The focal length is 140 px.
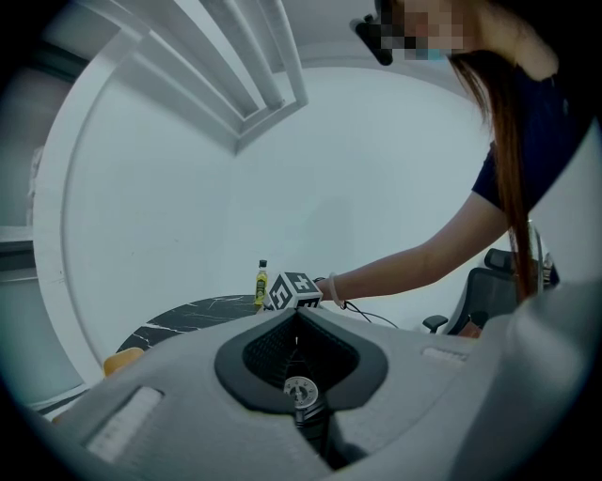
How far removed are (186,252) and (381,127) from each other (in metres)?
1.456

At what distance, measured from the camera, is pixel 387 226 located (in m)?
0.754

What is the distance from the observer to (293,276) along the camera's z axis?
25.7cm

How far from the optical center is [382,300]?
77.2cm

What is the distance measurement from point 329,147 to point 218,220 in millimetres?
902

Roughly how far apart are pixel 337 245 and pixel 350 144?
655 millimetres

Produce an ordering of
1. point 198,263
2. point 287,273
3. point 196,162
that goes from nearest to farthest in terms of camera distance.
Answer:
point 287,273 < point 196,162 < point 198,263

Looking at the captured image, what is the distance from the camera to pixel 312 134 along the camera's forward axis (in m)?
0.833

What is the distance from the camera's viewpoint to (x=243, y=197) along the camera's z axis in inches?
38.12

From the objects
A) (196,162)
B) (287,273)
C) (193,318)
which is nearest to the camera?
(287,273)

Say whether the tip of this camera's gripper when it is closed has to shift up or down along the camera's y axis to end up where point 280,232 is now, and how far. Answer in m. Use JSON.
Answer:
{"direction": "up", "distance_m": 0.096}

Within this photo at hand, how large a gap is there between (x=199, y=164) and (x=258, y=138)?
1.590 ft

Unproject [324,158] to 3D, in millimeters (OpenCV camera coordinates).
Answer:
(161, -513, 824)

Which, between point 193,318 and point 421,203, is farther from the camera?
point 421,203

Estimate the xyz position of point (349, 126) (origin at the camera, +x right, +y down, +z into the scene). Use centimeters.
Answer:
(33.8, -75.3, 77.2)

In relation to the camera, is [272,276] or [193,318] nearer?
[193,318]

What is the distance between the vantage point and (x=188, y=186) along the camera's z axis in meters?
0.665

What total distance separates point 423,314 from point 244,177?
1591mm

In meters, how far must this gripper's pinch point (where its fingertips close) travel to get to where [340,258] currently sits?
0.759

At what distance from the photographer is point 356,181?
784mm

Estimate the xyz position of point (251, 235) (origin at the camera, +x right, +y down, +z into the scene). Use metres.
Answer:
(-0.326, -0.026, 0.960)

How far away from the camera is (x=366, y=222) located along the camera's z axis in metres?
0.782

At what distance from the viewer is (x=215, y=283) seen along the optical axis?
0.951 metres

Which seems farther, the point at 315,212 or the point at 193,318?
the point at 315,212

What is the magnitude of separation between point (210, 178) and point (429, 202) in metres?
1.401

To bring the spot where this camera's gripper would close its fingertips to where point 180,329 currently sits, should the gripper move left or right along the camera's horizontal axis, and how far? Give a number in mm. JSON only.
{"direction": "left", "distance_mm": 406}

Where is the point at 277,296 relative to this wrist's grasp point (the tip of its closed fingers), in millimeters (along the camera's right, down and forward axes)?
(-47, 51, 138)
